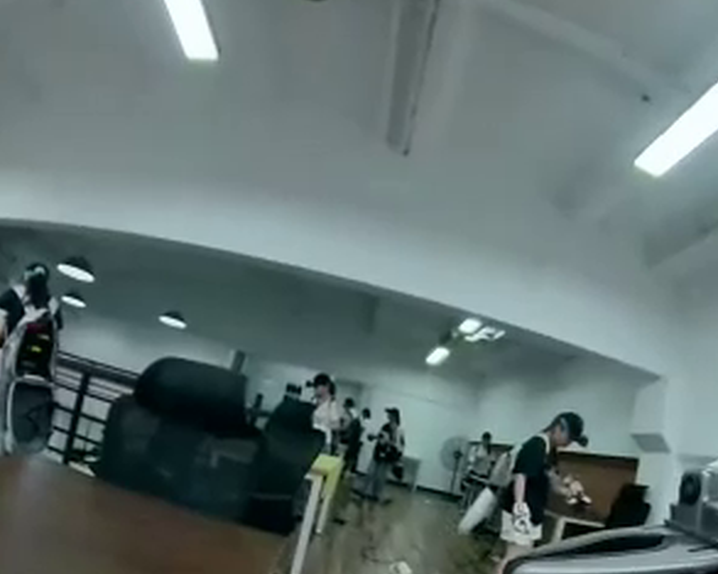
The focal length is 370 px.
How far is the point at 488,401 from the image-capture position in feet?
14.24

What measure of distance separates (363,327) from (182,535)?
13.127 feet

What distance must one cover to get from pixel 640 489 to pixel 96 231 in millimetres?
5321

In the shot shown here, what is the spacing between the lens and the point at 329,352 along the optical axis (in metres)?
4.49

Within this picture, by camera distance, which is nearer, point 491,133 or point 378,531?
point 491,133

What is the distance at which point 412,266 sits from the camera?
9.448 ft

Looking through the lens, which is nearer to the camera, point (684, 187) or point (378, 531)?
point (684, 187)

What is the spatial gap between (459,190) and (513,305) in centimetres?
107.8

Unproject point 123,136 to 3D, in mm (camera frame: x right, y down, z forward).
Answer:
(-2178, -1530, 3271)

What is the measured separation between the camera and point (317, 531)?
2873mm

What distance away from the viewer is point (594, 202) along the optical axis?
2.74 metres

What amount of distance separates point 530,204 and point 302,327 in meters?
2.88

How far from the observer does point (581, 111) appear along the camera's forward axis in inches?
94.49

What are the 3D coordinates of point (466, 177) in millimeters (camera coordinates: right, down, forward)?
(909, -964, 3214)

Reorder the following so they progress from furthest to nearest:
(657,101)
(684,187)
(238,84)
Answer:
(238,84), (684,187), (657,101)

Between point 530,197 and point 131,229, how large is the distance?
3.40 m

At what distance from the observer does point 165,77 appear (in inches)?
127.94

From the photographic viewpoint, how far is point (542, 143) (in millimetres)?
2795

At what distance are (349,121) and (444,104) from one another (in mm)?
963

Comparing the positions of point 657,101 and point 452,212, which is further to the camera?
point 452,212

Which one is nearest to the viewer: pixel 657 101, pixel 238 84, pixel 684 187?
pixel 657 101

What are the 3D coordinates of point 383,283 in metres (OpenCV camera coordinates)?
(0.183, -0.031, 2.817)

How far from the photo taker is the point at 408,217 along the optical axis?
9.960 ft
